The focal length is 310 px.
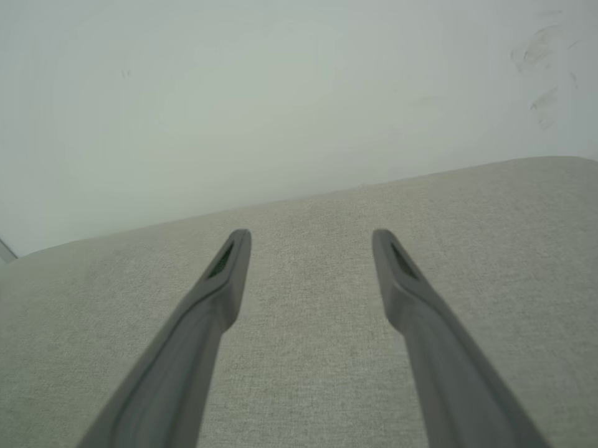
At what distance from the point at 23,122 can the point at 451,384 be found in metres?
0.929

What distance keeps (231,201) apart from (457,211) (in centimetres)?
50.8

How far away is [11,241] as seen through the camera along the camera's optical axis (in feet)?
2.910

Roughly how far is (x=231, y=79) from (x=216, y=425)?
0.555 meters

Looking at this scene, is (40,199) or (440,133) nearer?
(440,133)

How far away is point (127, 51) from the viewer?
56.7 cm

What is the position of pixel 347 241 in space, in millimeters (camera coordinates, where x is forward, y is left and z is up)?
(347, -55, -20)

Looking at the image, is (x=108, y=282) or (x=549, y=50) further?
(x=549, y=50)

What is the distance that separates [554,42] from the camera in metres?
0.480

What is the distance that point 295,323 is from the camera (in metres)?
0.270

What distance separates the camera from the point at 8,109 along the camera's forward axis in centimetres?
65.8

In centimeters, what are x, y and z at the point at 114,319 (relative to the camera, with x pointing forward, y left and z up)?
(34.1, 20.5, -10.6)

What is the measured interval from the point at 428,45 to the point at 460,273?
432 mm

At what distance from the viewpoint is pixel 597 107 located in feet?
1.714

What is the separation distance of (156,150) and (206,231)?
318 mm

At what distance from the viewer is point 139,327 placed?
32.0cm

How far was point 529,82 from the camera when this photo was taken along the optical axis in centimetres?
51.7

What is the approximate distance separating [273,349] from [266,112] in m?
0.477

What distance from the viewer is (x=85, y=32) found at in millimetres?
556

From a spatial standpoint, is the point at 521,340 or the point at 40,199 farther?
the point at 40,199

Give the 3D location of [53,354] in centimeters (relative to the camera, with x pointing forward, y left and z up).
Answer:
(32.1, 26.1, -14.0)

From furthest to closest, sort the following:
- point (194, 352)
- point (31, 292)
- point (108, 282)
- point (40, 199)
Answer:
point (40, 199) > point (31, 292) > point (108, 282) > point (194, 352)

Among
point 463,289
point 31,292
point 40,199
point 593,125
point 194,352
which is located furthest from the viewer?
point 40,199
